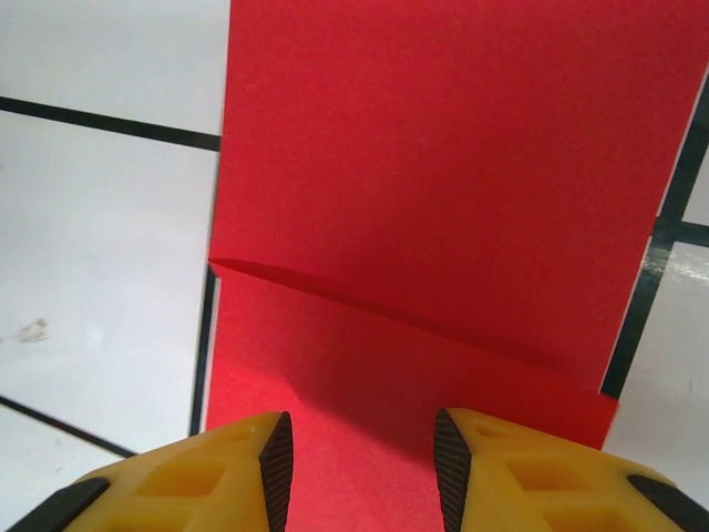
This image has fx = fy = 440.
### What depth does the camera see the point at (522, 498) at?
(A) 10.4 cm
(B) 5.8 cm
(B) 5.8 cm

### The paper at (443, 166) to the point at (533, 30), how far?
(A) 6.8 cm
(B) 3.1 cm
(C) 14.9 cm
(B) 3.1 cm

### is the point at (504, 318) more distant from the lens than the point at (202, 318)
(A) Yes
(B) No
(B) No

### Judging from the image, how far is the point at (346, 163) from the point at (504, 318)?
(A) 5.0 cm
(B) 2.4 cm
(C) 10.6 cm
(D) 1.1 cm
(A) 5.0 cm

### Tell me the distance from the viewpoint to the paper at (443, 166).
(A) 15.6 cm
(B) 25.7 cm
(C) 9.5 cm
(C) 9.5 cm

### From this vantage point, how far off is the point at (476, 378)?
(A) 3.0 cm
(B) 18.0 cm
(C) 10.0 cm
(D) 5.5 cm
(C) 10.0 cm

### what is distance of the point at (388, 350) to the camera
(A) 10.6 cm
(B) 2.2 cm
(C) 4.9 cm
(A) 10.6 cm

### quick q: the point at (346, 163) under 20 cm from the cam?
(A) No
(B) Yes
(B) Yes

